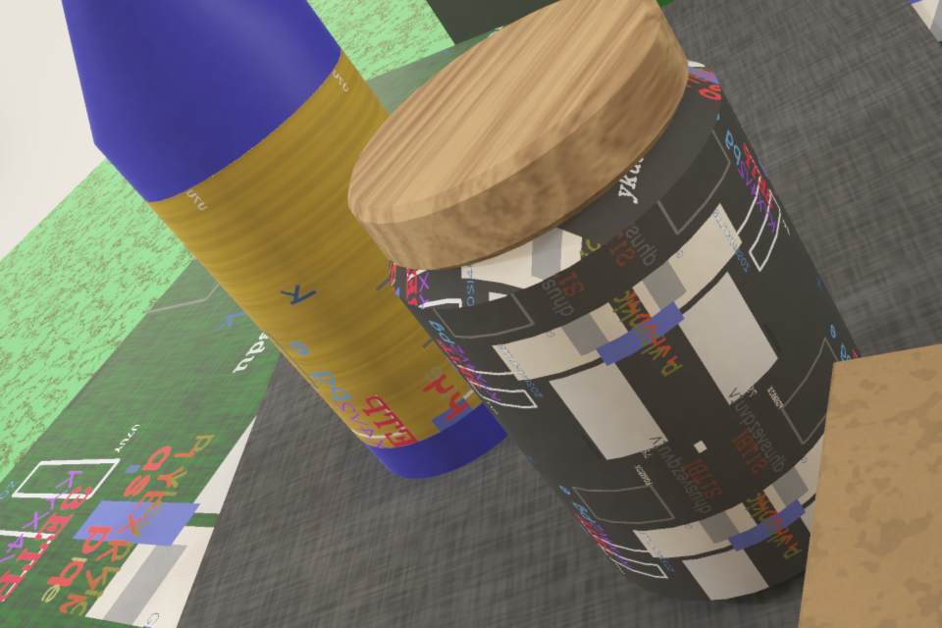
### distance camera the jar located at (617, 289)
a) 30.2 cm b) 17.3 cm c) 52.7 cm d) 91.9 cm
b

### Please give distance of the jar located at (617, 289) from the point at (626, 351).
1.3 cm

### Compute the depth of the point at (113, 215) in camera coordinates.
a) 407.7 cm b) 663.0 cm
a

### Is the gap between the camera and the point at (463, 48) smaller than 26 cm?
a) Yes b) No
b

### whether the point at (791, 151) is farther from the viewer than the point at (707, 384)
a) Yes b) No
a

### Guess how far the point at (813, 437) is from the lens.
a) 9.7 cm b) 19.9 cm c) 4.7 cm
b

